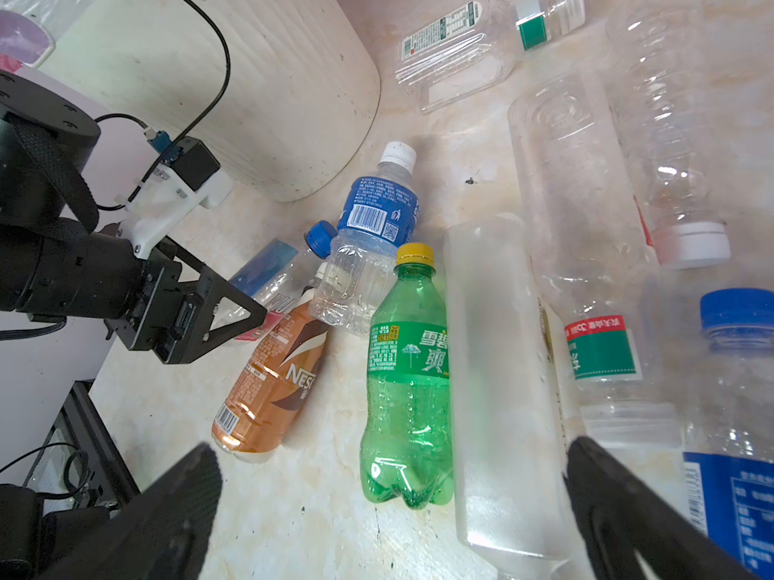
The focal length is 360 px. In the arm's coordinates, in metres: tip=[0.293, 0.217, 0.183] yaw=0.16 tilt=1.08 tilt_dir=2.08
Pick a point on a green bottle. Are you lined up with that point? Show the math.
Green bottle: pixel (408, 436)
Going straight down, the gripper lands at: (510, 463)
Error right in the image ≈ -0.060 m
Error up in the image ≈ 0.014 m
Image right, in the arm's axes = (cos(yaw), sin(yaw)) = (cos(0.16), sin(0.16)) = (0.987, 0.159)
Image up, in the arm's axes = (-sin(yaw), cos(yaw)) = (-0.159, 0.987)
Move = error right * image right + error up * image up = -0.060 * (0.987, 0.159) + 0.014 * (-0.159, 0.987) = (-0.061, 0.004) m
New position = tip + move = (0.293, 0.217) + (-0.061, 0.004) = (0.232, 0.221) m
Distance to move = sqrt((-0.061)^2 + 0.004^2) = 0.061 m
Lined up (within 0.02 m)? 0.061 >= 0.02, so no
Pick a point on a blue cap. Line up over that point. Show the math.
Blue cap: pixel (732, 307)
Going straight down, the gripper lands at: (510, 463)
Error right in the image ≈ 0.111 m
Error up in the image ≈ 0.059 m
Image right, in the arm's axes = (cos(yaw), sin(yaw)) = (cos(0.16), sin(0.16)) = (0.987, 0.159)
Image up, in the arm's axes = (-sin(yaw), cos(yaw)) = (-0.159, 0.987)
Move = error right * image right + error up * image up = 0.111 * (0.987, 0.159) + 0.059 * (-0.159, 0.987) = (0.100, 0.076) m
New position = tip + move = (0.293, 0.217) + (0.100, 0.076) = (0.393, 0.293) m
Distance to move = sqrt(0.100^2 + 0.076^2) = 0.126 m
Lined up to begin with (within 0.02 m)? 0.126 >= 0.02, so no
